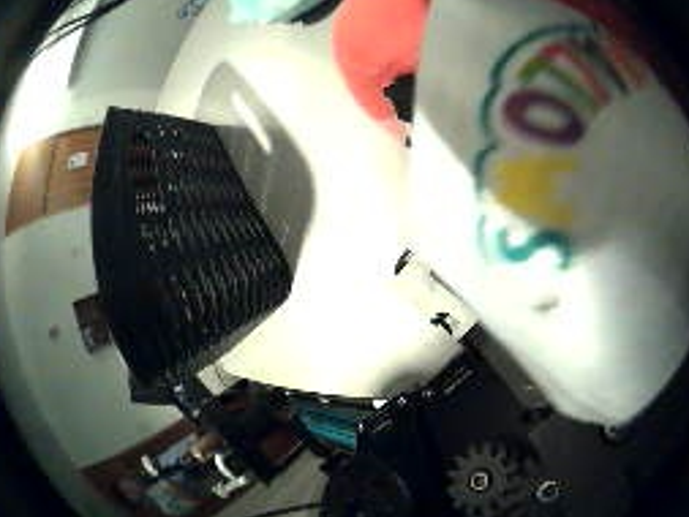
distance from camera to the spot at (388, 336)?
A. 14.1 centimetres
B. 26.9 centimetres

A

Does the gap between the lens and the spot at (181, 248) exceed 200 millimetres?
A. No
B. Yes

A

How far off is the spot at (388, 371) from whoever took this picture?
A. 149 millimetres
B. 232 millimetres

A

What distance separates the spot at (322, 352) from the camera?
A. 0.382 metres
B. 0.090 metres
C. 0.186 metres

C

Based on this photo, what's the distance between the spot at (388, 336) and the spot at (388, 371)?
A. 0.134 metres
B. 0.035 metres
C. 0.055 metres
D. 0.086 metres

B

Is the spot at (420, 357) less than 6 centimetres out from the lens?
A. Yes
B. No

B

